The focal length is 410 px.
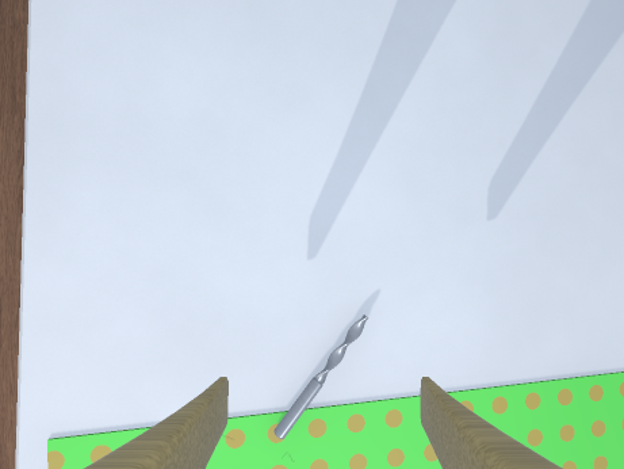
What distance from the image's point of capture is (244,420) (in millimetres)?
162

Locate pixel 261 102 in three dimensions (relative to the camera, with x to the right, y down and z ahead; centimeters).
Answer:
(-2.0, -5.4, 16.7)

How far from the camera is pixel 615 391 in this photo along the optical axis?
180 millimetres

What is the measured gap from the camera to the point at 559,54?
0.597 feet

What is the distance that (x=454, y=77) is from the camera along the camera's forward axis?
17.6cm

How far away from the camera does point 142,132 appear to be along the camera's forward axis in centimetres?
16.2

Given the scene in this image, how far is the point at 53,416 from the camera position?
156 mm

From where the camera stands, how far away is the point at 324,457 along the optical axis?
0.165 meters

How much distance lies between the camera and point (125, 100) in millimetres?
161

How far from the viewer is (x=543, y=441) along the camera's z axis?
6.91 inches
